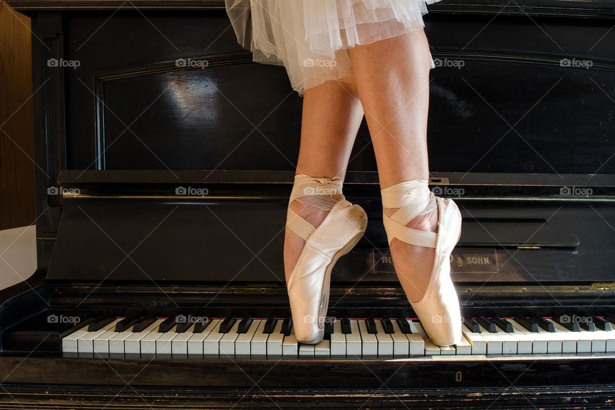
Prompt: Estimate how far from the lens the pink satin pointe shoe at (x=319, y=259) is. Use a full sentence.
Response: Judging by eye, the pink satin pointe shoe at (x=319, y=259) is 73.1 centimeters from the camera.

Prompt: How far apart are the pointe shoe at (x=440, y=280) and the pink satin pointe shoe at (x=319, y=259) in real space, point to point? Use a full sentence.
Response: From the pointe shoe at (x=440, y=280) to the pink satin pointe shoe at (x=319, y=259) it is 18.2 centimeters.

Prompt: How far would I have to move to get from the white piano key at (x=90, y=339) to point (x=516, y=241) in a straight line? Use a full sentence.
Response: The direct distance between the white piano key at (x=90, y=339) and point (x=516, y=241) works out to 76.6 centimeters.

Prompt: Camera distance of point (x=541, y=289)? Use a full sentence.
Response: The estimated depth of point (x=541, y=289) from the camera is 86.7 centimeters.

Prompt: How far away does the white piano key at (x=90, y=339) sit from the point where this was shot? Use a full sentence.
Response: From the lens, the white piano key at (x=90, y=339) is about 72.2 centimeters away.

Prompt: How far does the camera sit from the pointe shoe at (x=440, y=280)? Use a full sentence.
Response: The z-distance from the camera to the pointe shoe at (x=440, y=280) is 67.0 centimeters.

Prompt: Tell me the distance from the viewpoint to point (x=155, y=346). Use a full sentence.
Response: In this image, the depth of point (x=155, y=346) is roughly 71.9 centimeters.

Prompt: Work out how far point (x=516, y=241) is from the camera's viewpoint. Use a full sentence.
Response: The distance from the camera to point (x=516, y=241) comes out to 89.8 centimeters.

